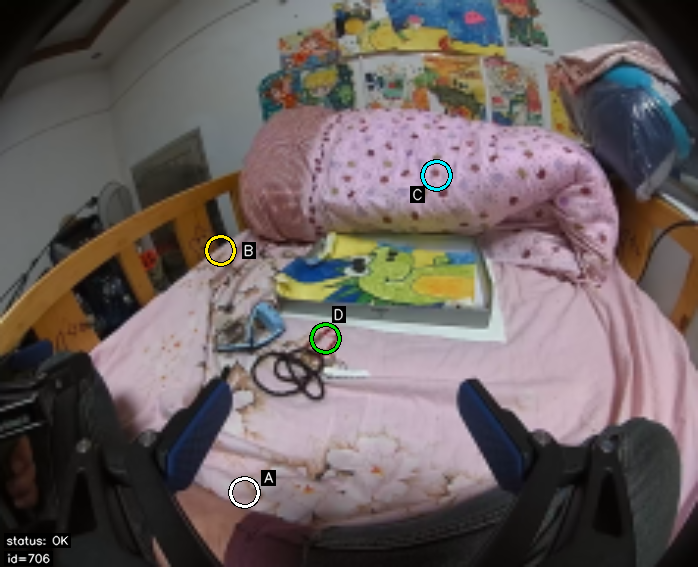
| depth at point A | 20 centimeters. |
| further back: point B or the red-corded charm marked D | Point B. |
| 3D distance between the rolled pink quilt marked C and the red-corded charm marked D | 36 centimeters. |
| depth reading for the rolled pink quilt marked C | 44 centimeters. |
